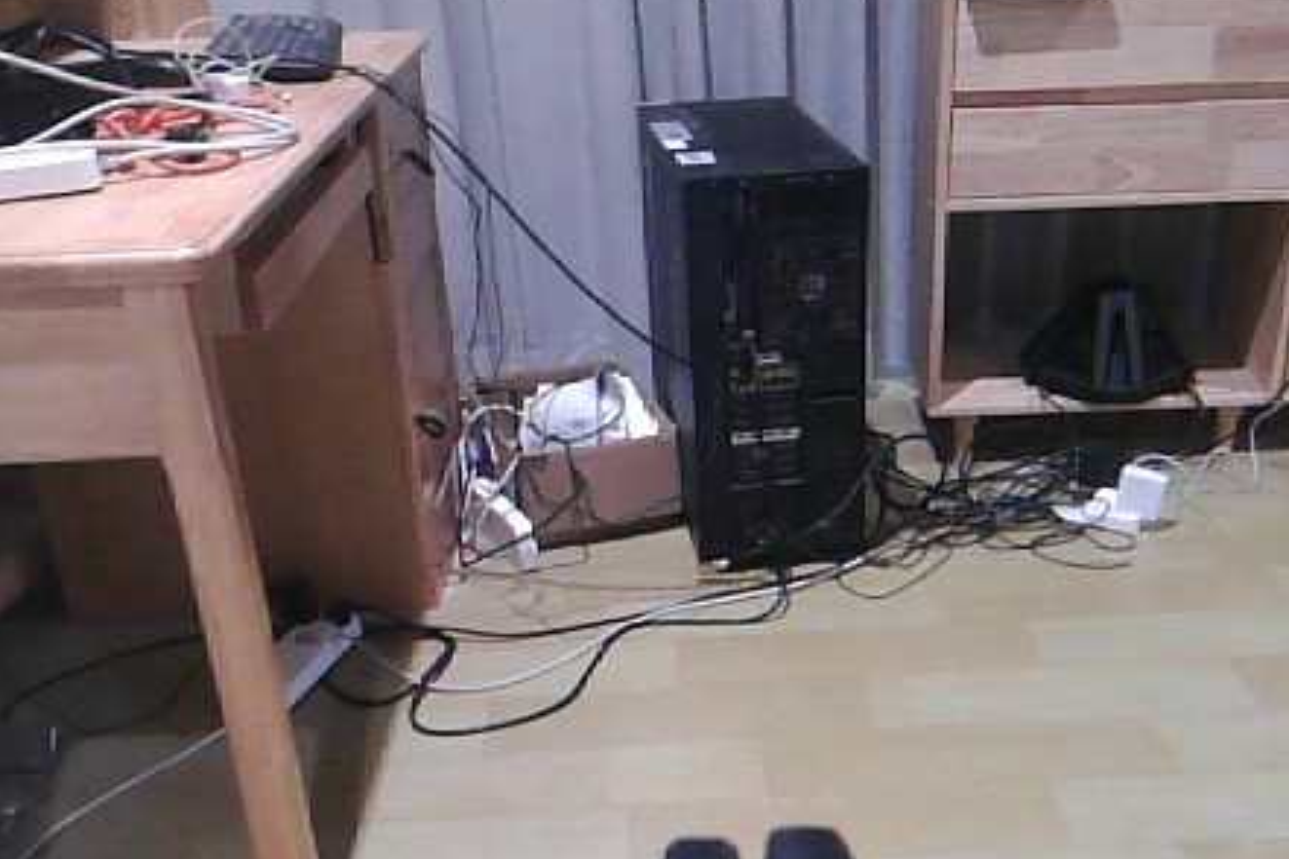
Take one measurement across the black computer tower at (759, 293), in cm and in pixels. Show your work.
Real size ≈ 72.2 cm
Endpoints: (751, 99), (771, 563)
Size in the image = √((771 - 751)² + (563 - 99)²) = 464 px
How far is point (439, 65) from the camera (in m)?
2.465
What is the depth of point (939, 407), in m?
2.422
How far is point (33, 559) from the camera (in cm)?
203.6
